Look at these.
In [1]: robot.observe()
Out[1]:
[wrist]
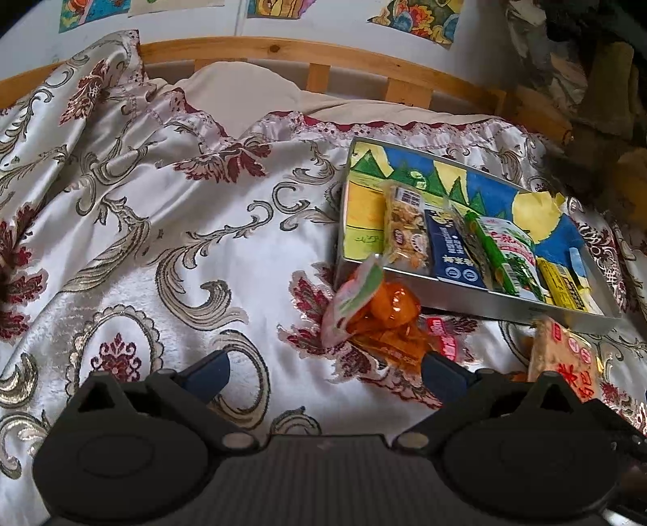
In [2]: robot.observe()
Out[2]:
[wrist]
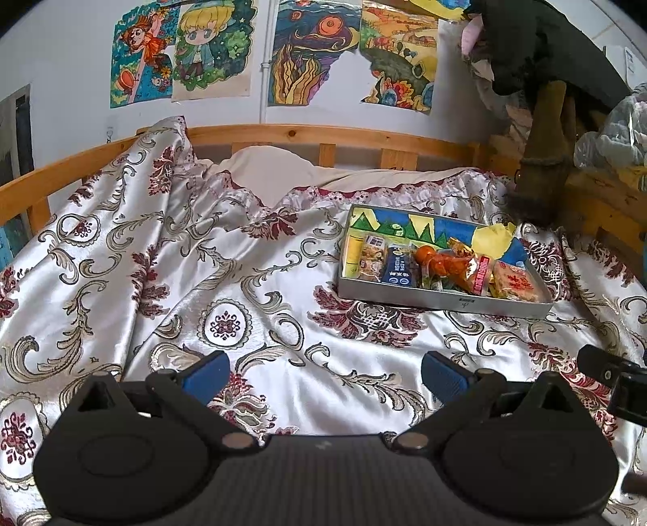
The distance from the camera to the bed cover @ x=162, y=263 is 15.2 in.
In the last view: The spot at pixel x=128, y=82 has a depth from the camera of 26.4 in.
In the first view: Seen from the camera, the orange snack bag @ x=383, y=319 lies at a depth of 8.0 in.
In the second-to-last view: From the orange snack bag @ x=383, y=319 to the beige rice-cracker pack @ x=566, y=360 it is 6.1 in.
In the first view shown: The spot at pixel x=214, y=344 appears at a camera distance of 7.1 in.
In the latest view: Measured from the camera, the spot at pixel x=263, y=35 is 26.5 in away.
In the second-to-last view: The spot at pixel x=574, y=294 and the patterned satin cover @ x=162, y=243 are 17.2 in apart.
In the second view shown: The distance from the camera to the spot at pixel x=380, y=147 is 33.6 in.
